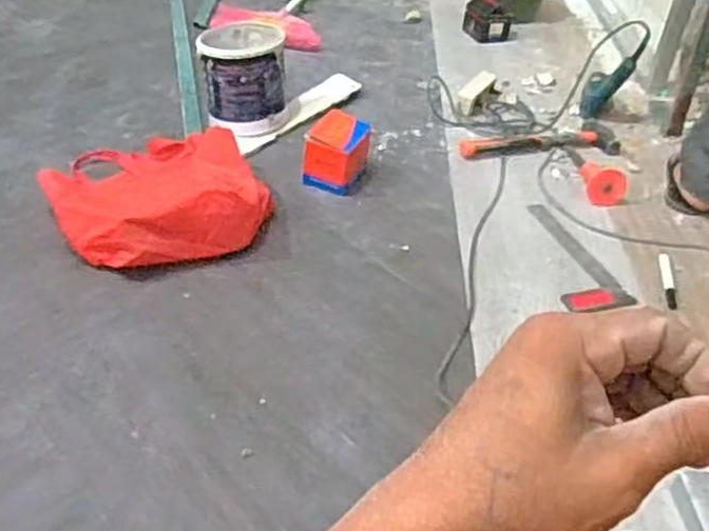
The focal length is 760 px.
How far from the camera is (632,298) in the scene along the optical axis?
1255 millimetres

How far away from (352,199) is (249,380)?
0.47 metres

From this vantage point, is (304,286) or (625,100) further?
(625,100)

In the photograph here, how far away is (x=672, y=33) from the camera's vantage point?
1.81 metres

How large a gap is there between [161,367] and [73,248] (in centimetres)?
27.1

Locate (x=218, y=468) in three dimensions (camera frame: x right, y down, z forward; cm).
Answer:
(-17.2, 25.4, 96.6)

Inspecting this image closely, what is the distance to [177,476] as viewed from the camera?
946 mm

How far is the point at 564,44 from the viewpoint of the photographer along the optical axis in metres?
2.15

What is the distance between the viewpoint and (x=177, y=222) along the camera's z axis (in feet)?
3.96

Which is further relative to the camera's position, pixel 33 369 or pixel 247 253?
pixel 247 253

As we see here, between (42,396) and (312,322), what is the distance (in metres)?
0.40

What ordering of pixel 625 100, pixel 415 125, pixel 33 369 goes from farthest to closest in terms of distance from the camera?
pixel 625 100
pixel 415 125
pixel 33 369

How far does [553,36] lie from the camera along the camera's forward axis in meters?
2.15

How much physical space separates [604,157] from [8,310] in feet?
3.86

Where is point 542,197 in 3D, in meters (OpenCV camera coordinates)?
(0.363, -0.134, 1.487)

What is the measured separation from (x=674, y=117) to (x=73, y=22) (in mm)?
1512

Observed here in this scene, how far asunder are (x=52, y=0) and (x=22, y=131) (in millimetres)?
756

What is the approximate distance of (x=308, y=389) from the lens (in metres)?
1.09

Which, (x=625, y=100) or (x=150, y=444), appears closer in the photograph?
(x=150, y=444)

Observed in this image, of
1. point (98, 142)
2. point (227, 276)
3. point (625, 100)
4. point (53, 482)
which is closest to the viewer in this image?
point (53, 482)

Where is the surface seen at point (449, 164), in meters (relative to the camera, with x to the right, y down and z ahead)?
(0.192, -0.206, 1.544)

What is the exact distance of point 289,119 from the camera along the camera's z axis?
1.61m

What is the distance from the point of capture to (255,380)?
108.8 cm
